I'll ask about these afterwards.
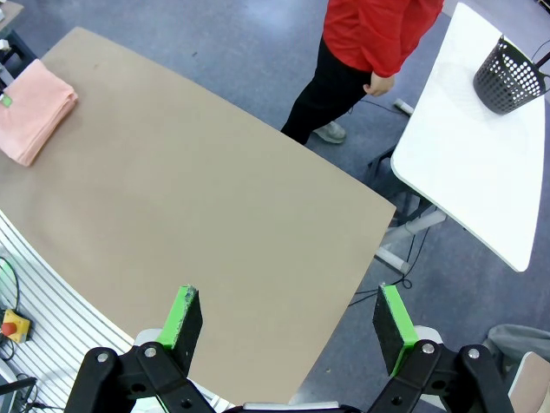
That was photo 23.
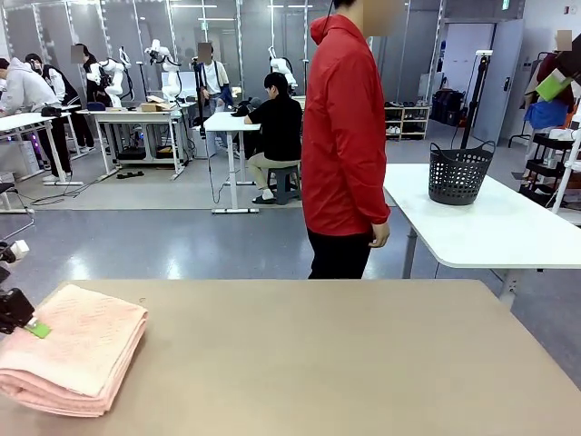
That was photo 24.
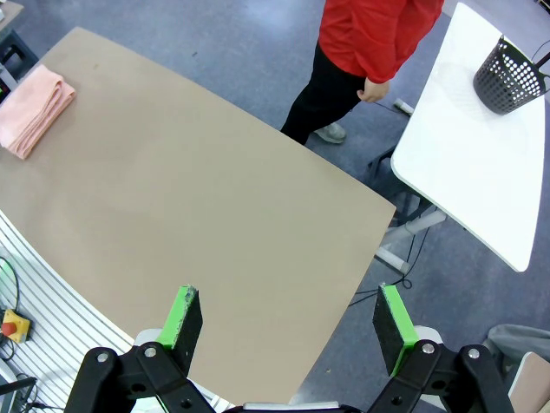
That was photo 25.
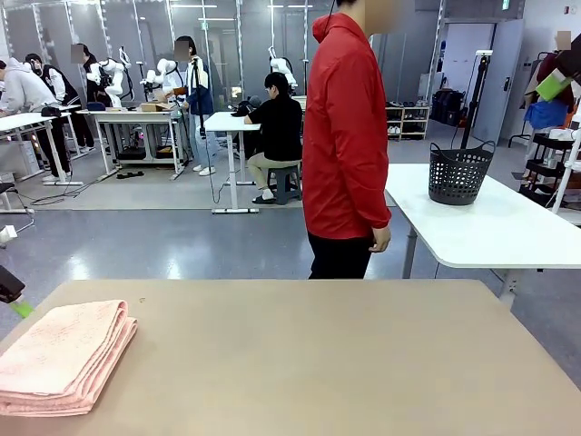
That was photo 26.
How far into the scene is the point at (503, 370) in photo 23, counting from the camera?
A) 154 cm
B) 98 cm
A
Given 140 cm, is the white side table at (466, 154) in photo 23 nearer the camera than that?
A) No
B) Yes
B
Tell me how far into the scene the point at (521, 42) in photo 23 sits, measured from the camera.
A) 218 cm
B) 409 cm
A
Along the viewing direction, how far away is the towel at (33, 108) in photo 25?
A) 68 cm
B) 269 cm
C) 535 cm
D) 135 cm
A
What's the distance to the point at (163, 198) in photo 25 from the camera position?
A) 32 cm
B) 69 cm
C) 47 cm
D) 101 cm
B
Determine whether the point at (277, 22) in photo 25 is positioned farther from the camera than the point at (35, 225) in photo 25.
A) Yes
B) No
A
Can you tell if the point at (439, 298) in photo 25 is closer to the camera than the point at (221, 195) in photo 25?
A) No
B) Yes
A
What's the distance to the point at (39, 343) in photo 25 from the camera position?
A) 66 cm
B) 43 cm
A
